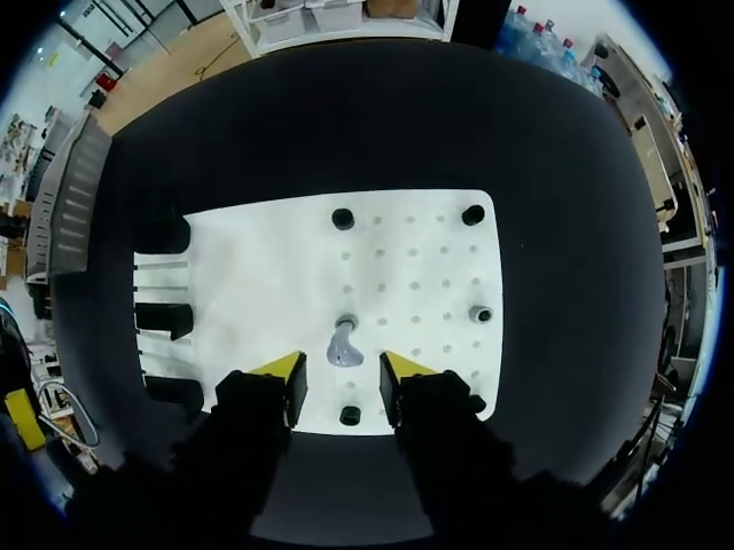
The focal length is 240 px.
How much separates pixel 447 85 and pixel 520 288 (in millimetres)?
175

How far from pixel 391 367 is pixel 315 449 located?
111mm

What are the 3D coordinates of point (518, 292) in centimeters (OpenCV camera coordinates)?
(11.3, 1.7, 13.7)

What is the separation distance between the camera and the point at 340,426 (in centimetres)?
13.5

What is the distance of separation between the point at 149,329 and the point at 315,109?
0.21 meters

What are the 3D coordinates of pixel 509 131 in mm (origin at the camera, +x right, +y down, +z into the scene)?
(130, -113, 146)

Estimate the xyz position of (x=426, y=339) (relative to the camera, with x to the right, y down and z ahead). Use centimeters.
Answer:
(4.4, 4.3, 13.5)

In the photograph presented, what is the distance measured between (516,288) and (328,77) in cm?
22.5

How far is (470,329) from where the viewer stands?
0.13 meters

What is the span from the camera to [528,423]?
4.96 inches

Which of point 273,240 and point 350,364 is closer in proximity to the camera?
point 350,364

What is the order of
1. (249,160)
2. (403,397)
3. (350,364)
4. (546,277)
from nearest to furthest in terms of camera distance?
(403,397)
(350,364)
(546,277)
(249,160)

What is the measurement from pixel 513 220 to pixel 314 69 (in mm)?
211

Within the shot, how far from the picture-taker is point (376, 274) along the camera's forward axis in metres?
0.14

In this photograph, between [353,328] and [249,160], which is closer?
[353,328]

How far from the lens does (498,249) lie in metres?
0.14

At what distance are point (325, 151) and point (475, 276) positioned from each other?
13.0cm

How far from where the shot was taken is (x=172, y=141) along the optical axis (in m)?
0.17

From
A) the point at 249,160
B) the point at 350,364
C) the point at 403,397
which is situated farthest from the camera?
the point at 249,160

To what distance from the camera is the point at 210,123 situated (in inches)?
6.69

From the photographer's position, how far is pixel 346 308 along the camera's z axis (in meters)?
0.14

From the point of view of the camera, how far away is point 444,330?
0.441 ft

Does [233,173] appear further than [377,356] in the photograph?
Yes
